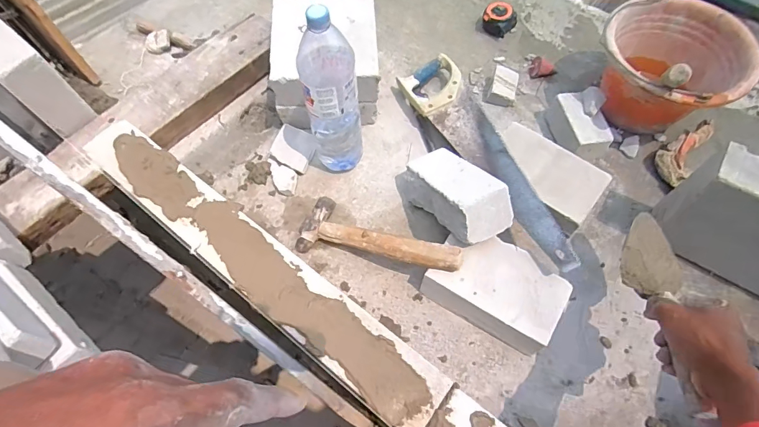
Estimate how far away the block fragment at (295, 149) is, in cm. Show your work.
Edge pixels: (274, 137), (312, 158)
True size parallel to the image plane ≈ 8.5 cm
Size in the image = √((312 − 274)² + (158 − 137)²) = 43 px
Focal length ≈ 420 px
Distance = focal length × true size ÷ size in the image = 420 × 8.5 ÷ 43 = 83.0 cm
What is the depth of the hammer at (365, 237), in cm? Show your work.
Edge pixels: (300, 228), (462, 248)
True size parallel to the image plane ≈ 26.9 cm
Size in the image = √((462 − 300)² + (248 − 228)²) = 163 px
Distance = focal length × true size ÷ size in the image = 420 × 26.9 ÷ 163 = 69.3 cm
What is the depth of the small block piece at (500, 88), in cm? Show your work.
Edge pixels: (509, 68), (497, 105)
True size parallel to the image plane ≈ 8.3 cm
Size in the image = √((509 − 497)² + (105 − 68)²) = 39 px
Distance = focal length × true size ÷ size in the image = 420 × 8.3 ÷ 39 = 89.4 cm
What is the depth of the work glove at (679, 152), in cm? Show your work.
Edge pixels: (655, 168), (714, 129)
True size parallel to the image plane ≈ 13.6 cm
Size in the image = √((714 − 655)² + (168 − 129)²) = 71 px
Distance = focal length × true size ÷ size in the image = 420 × 13.6 ÷ 71 = 80.5 cm
